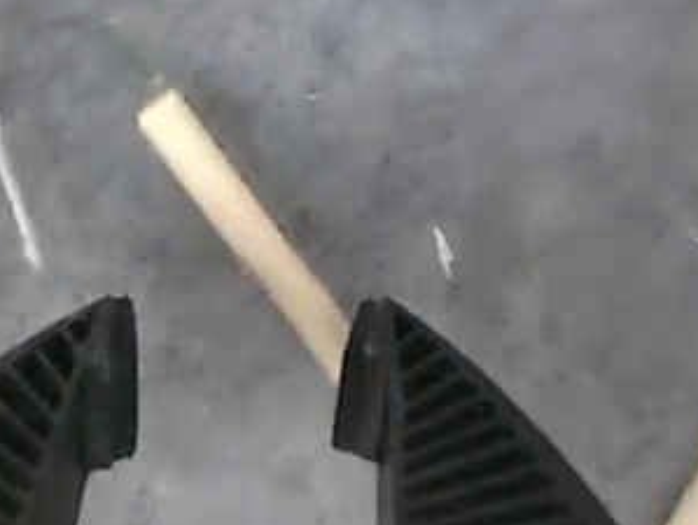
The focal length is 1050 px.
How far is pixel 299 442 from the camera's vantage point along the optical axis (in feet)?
0.488

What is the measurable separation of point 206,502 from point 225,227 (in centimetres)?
4.1

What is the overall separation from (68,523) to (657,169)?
8.4 cm

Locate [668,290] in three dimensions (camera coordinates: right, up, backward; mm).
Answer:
(42, -3, -147)

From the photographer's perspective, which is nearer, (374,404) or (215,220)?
(374,404)

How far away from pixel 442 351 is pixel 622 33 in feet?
0.154

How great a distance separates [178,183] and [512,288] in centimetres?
4.7

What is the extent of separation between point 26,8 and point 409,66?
1.88 inches

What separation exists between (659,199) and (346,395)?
51 mm

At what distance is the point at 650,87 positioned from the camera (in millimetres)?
136

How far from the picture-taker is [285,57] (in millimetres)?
128

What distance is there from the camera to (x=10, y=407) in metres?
0.108

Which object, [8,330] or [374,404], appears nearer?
[374,404]

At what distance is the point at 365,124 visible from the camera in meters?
0.133

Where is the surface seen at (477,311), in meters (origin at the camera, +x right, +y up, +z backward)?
(0.017, -0.006, -0.145)

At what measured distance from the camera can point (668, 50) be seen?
0.134m

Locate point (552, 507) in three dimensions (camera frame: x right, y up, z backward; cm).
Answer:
(1.8, -2.1, -9.8)

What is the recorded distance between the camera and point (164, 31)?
0.412ft

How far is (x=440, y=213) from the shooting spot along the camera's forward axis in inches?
5.46

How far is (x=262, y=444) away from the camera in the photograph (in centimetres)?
14.8

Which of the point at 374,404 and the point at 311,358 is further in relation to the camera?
the point at 311,358
